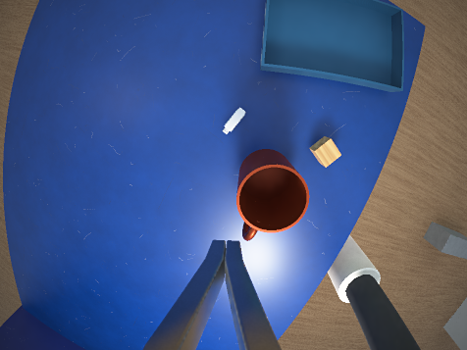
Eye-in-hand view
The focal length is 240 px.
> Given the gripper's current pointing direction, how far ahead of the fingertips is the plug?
0.209 m
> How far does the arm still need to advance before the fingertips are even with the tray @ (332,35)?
0.219 m
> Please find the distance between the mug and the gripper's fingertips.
0.217 m
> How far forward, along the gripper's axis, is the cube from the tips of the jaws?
0.185 m
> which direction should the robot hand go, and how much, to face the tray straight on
right 0.142 m; up 0.196 m
